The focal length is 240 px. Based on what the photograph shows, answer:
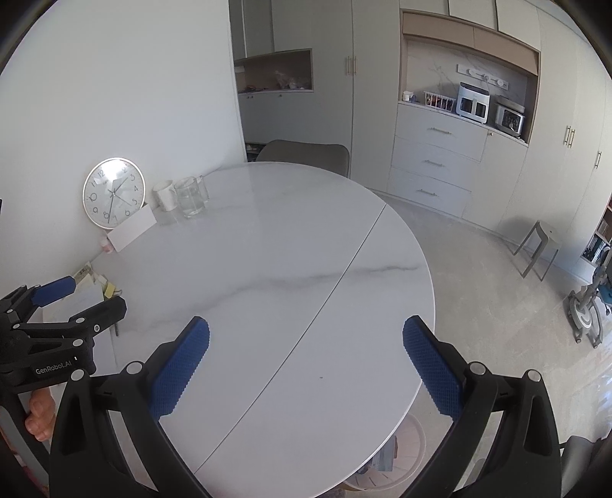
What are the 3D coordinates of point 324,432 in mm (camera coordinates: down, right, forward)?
(288, 30, 299)

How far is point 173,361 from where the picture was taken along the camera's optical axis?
79 mm

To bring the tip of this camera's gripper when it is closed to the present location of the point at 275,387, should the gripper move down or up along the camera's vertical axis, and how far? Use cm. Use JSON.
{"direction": "down", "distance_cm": 19.7}

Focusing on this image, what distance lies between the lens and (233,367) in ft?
1.27

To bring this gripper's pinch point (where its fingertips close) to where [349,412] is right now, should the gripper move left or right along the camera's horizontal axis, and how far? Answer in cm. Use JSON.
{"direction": "right", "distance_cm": 7.2}

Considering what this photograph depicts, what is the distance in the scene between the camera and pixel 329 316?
1.515 ft

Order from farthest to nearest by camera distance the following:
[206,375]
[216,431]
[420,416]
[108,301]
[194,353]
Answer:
[420,416] > [206,375] > [216,431] > [108,301] > [194,353]

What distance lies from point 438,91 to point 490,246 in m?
1.46

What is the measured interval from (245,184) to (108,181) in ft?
1.78

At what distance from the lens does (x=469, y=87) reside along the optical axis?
1.17 meters

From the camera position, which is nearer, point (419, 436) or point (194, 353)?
point (194, 353)

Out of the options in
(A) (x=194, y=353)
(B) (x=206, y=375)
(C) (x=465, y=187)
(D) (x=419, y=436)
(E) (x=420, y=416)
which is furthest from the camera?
(C) (x=465, y=187)

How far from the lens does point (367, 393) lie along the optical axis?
343 mm

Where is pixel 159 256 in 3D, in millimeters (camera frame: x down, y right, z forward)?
(10, -438, 615)

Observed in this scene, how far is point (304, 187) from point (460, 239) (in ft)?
5.25

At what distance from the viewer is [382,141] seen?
1.86 m

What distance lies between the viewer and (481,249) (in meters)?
1.61

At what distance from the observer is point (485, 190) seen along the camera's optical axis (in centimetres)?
156.1

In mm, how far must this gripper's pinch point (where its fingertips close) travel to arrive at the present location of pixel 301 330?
334

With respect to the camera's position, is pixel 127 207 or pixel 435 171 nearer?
pixel 127 207

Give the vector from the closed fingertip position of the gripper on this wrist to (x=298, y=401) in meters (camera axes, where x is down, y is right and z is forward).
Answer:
(0.212, -0.013, 0.212)

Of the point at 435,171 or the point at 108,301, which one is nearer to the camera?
the point at 108,301

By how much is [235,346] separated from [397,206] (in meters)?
2.01

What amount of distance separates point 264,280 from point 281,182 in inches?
19.11

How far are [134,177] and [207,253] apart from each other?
434 mm

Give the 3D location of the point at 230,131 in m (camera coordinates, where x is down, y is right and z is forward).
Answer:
(-0.609, -0.377, 1.038)

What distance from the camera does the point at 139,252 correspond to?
631 millimetres
